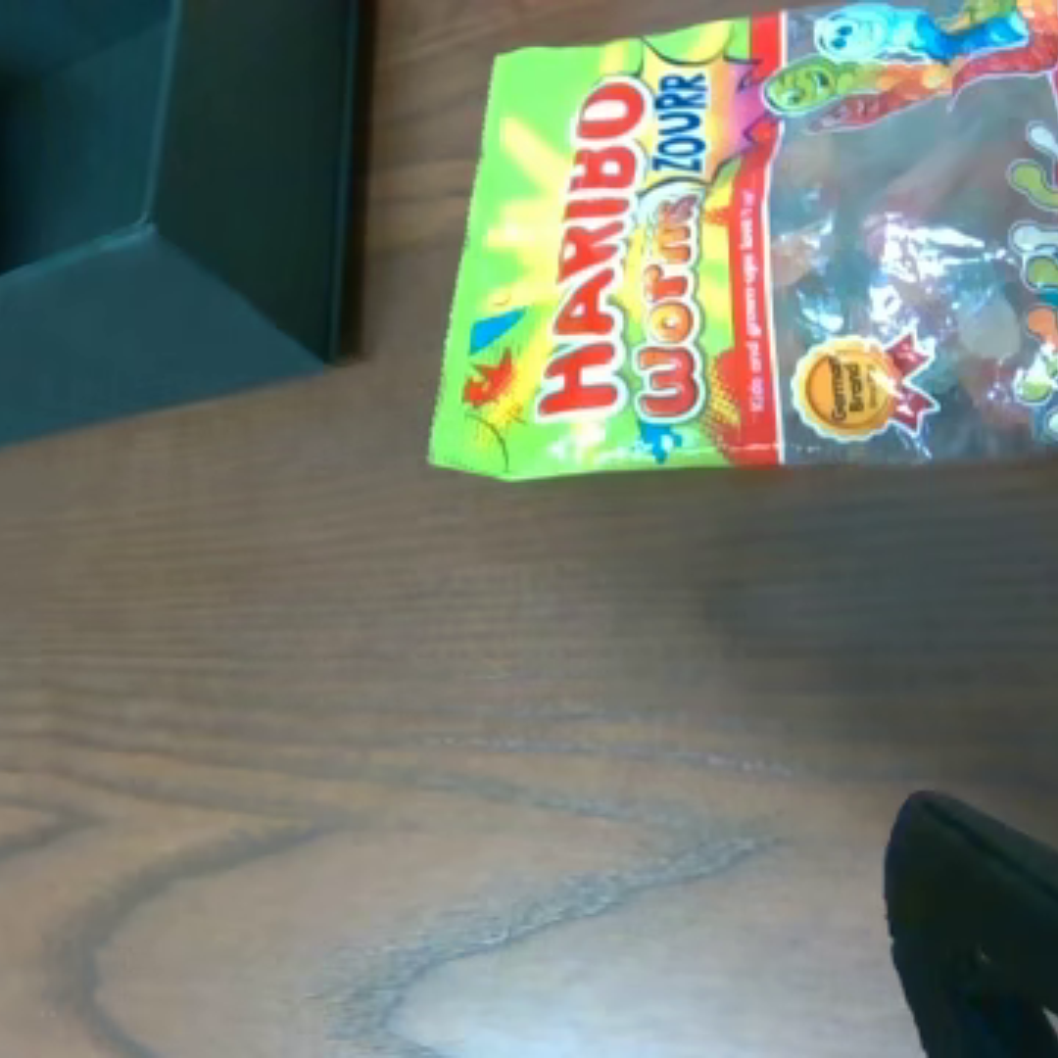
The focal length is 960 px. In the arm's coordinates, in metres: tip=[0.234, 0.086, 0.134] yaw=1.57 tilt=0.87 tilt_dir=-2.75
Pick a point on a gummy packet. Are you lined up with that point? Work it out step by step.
Gummy packet: at (871, 236)
Spot straight below the gripper: (670, 877)
Gap right in the image ≈ 0.063 m
Gap up in the image ≈ 0.141 m
Image right, in the arm's axes = (cos(yaw), sin(yaw)) = (cos(1.57), sin(1.57)) = (0.001, 1.000)
Image up, in the arm's axes = (-sin(yaw), cos(yaw)) = (-1.000, 0.001)
Move = gap right × image right + gap up × image up = 0.063 × (0.001, 1.000) + 0.141 × (-1.000, 0.001) = (-0.141, 0.063) m
Goal = tip + move = (0.234, 0.086) + (-0.141, 0.063) = (0.093, 0.149) m
Distance to move = √((-0.141)² + 0.063²) = 0.154 m
Lined up (within 0.02 m)? 0.154 ≥ 0.02, so no
